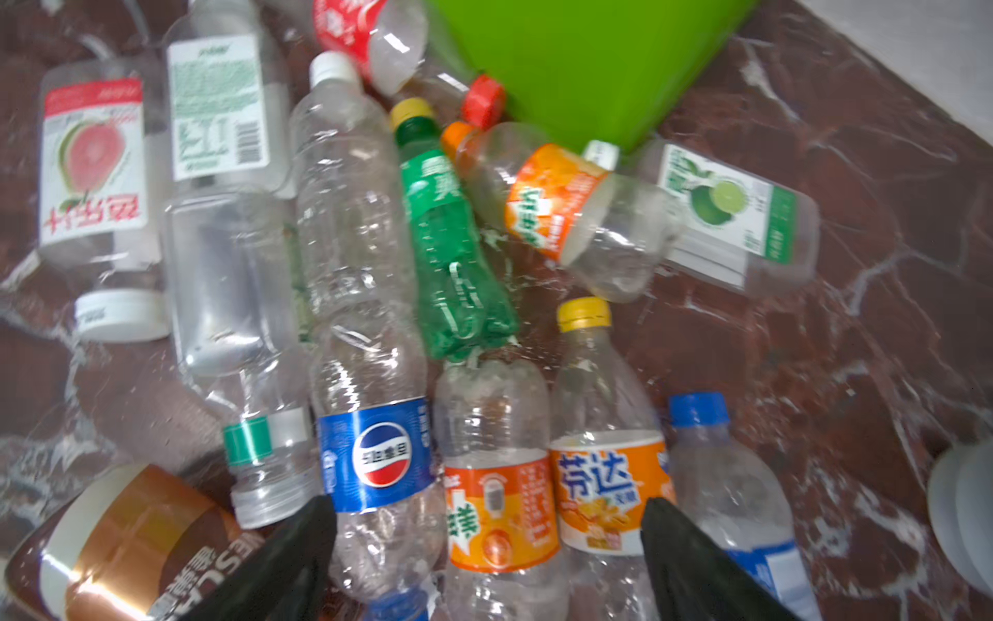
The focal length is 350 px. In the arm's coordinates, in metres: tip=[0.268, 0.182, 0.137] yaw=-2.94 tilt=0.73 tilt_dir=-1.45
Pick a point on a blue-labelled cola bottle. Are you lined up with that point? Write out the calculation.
Blue-labelled cola bottle: pixel (376, 457)
Where the gripper would land if lowered vertically: (468, 470)
Gap right in the image ≈ -0.043 m
Gap up in the image ≈ 0.006 m
Image right, in the arm's axes = (cos(yaw), sin(yaw)) = (cos(-2.94), sin(-2.94)) = (-0.980, -0.200)
Image up, in the arm's axes = (-sin(yaw), cos(yaw)) = (0.200, -0.980)
Move = gap right × image right + gap up × image up = -0.043 × (-0.980, -0.200) + 0.006 × (0.200, -0.980) = (0.043, 0.003) m
Target = tip + move = (0.268, 0.182) + (0.043, 0.003) = (0.311, 0.185) m
Distance to move = √(0.043² + 0.003²) = 0.043 m
Lined up (within 0.02 m)? 0.043 ≥ 0.02, so no
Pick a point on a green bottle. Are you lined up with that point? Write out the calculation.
Green bottle: pixel (451, 252)
Where the gripper would land if lowered vertically: (468, 470)
Gap right in the image ≈ -0.010 m
Gap up in the image ≈ 0.100 m
Image right, in the arm's axes = (cos(yaw), sin(yaw)) = (cos(-2.94), sin(-2.94)) = (-0.980, -0.200)
Image up, in the arm's axes = (-sin(yaw), cos(yaw)) = (0.200, -0.980)
Move = gap right × image right + gap up × image up = -0.010 × (-0.980, -0.200) + 0.100 × (0.200, -0.980) = (0.030, -0.096) m
Target = tip + move = (0.268, 0.182) + (0.030, -0.096) = (0.298, 0.086) m
Distance to move = √(0.030² + (-0.096)²) = 0.101 m
Lined up (within 0.02 m)? 0.101 ≥ 0.02, so no
